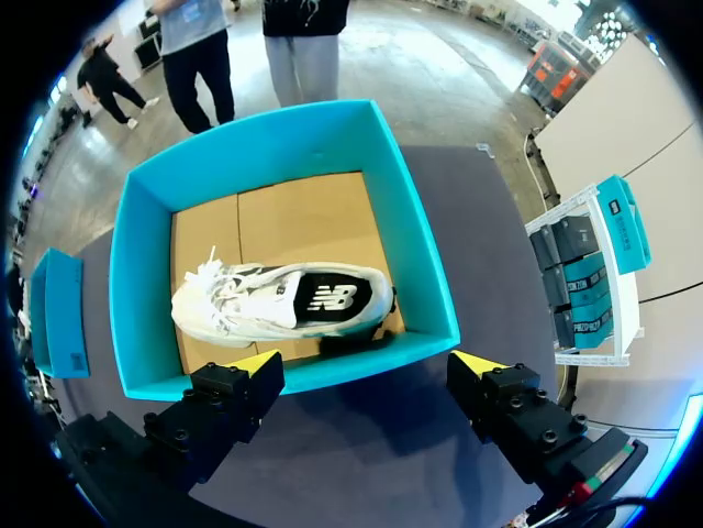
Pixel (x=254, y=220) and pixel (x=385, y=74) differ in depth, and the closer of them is pixel (x=254, y=220).
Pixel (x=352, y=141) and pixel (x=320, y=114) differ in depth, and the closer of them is pixel (x=320, y=114).
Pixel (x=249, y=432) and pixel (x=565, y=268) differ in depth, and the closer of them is pixel (x=249, y=432).
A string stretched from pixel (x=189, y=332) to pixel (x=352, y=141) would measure 34.1 cm.
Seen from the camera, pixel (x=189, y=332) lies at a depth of 22.4 cm.
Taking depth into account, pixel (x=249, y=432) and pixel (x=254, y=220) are 31.9 cm apart.
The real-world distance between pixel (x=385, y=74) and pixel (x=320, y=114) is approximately 213.2 cm.
